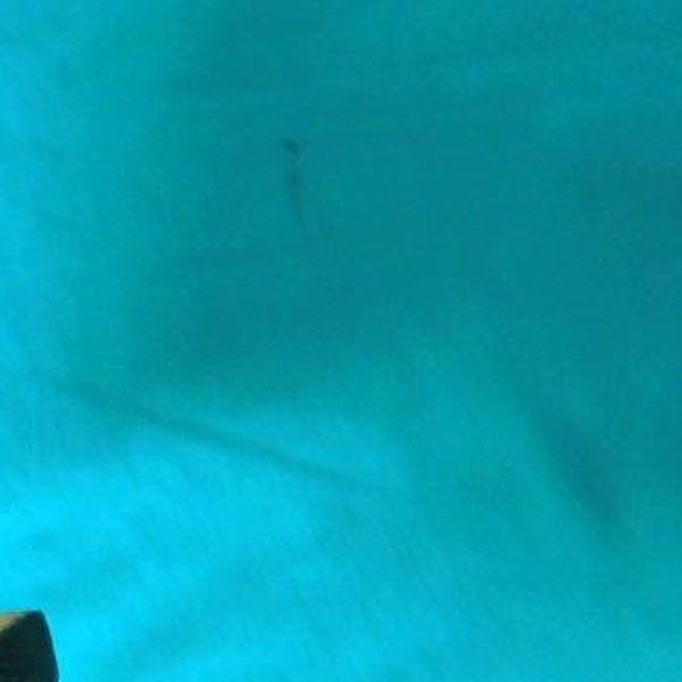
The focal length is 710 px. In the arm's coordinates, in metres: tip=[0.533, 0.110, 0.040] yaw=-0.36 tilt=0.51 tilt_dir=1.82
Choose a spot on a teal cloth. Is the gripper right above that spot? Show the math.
Teal cloth: pixel (378, 328)
Going straight down, the gripper lands at: (417, 589)
Gap right in the image: about -0.005 m
Gap up in the image: about 0.043 m
Image right, in the arm's axes = (cos(yaw), sin(yaw)) = (cos(-0.36), sin(-0.36)) = (0.936, -0.352)
Image up, in the arm's axes = (-sin(yaw), cos(yaw)) = (0.352, 0.936)
Move = gap right * image right + gap up * image up = -0.005 * (0.936, -0.352) + 0.043 * (0.352, 0.936) = (0.010, 0.042) m
Goal = tip + move = (0.533, 0.110) + (0.010, 0.042) = (0.543, 0.152) m
Length of the move = sqrt(0.010^2 + 0.042^2) = 0.043 m
Lined up (within 0.02 m)? 0.043 >= 0.02, so no
